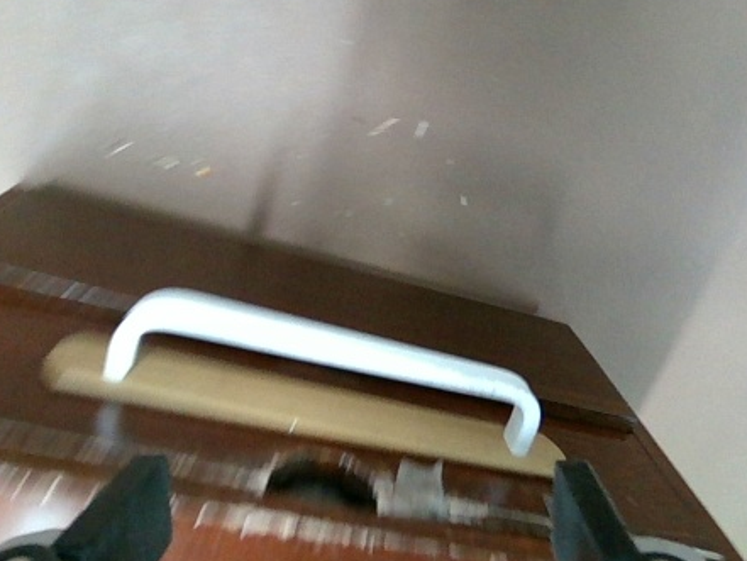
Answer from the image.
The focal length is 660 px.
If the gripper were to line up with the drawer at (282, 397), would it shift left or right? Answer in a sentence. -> The lateral correction needed for the drawer at (282, 397) is to the left.
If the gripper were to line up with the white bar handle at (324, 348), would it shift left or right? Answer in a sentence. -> The lateral correction needed for the white bar handle at (324, 348) is to the left.
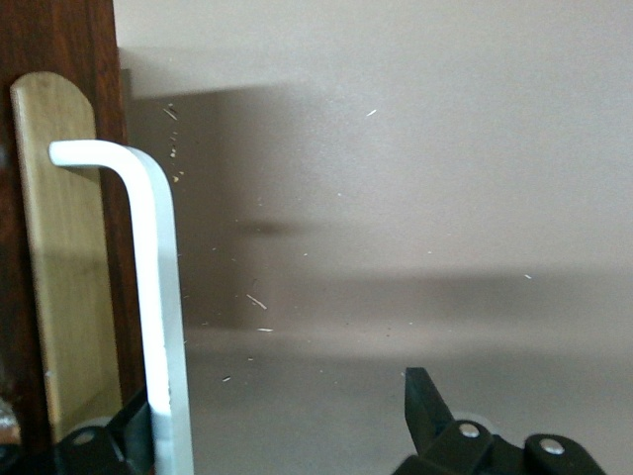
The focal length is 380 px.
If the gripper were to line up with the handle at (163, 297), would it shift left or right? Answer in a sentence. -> The lateral correction needed for the handle at (163, 297) is to the left.
